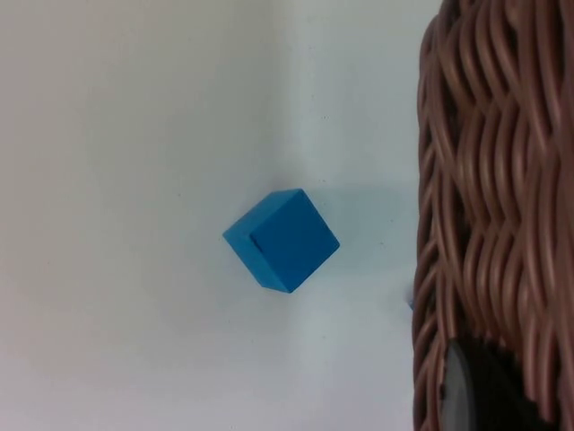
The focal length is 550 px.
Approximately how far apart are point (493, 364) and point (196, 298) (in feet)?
0.958

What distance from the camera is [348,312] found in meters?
0.432

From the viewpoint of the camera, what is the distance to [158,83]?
363 millimetres

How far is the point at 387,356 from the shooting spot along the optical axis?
0.449 meters

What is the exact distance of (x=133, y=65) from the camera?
35.5cm

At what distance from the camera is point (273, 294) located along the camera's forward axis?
40.2 cm

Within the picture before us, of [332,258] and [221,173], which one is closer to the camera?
[221,173]

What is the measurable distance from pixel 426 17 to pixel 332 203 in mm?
182

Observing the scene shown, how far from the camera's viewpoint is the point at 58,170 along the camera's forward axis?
33.5cm

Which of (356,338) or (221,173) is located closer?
(221,173)

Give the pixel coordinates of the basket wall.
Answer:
(493,179)

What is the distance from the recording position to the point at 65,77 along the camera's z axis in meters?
0.337

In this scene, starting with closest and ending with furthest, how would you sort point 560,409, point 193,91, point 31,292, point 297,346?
point 560,409
point 31,292
point 193,91
point 297,346

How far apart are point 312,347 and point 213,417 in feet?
0.289

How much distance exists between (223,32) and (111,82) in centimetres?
8.6

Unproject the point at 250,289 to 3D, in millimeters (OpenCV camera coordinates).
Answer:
(-29, 46, 394)

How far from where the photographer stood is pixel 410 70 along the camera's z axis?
1.504 ft

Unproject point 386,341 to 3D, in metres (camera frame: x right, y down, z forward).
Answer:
(0.078, 0.094, 0.448)
